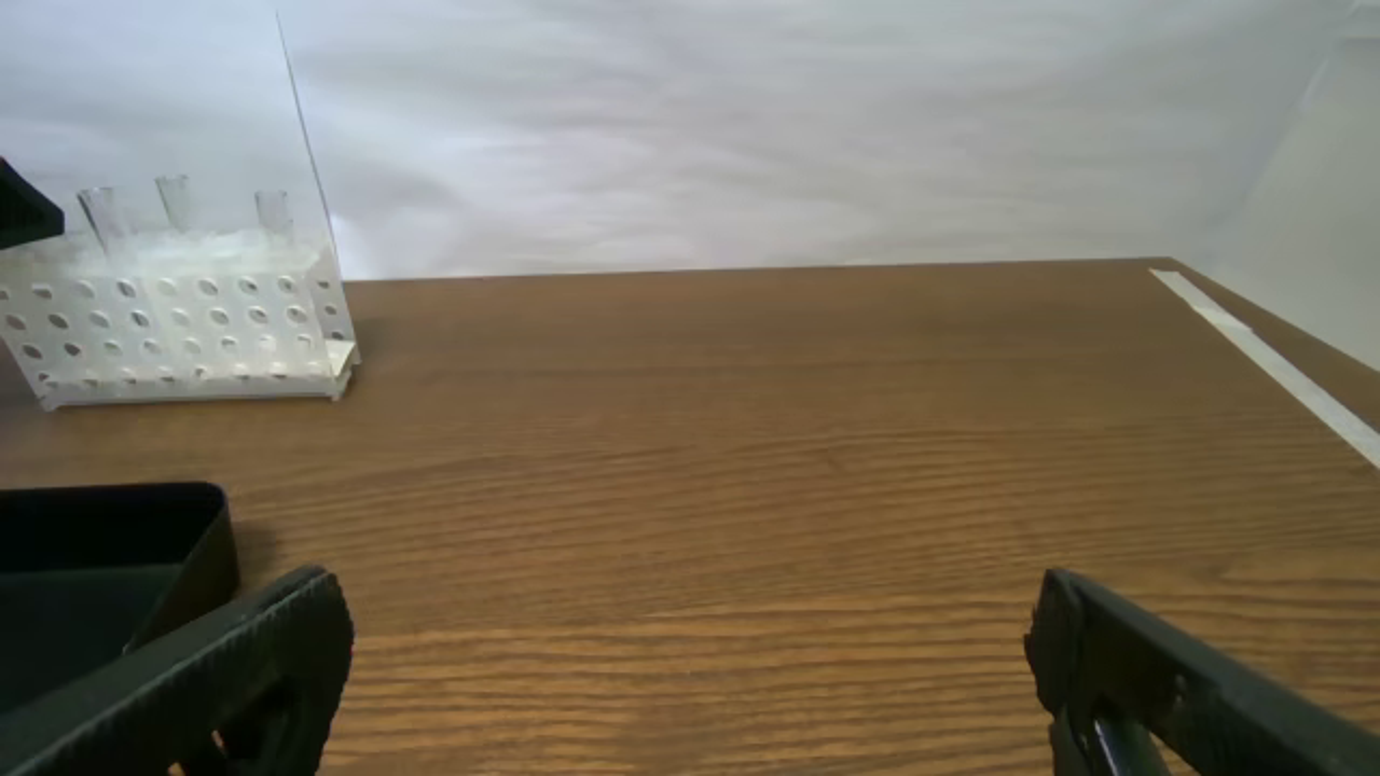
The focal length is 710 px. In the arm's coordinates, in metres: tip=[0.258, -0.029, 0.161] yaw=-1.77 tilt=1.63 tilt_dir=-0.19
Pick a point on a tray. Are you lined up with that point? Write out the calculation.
Tray: at (106, 565)
Where the gripper would land if lowered vertically: below the picture
Gap right in the picture ≈ -0.277 m
Gap up in the picture ≈ 0.146 m
Picture right, in the arm's axes = (cos(yaw), sin(yaw)) = (cos(-1.77), sin(-1.77)) = (-0.198, -0.980)
Picture up, in the arm's axes = (-sin(yaw), cos(yaw)) = (0.980, -0.198)
Move = gap right × picture right + gap up × picture up = -0.277 × (-0.198, -0.980) + 0.146 × (0.980, -0.198) = (0.198, 0.243) m
Target = tip + move = (0.258, -0.029) + (0.198, 0.243) = (0.456, 0.214) m
Distance to move = √(0.198² + 0.243²) = 0.313 m
Lined up (within 0.02 m)? 0.313 ≥ 0.02, so no
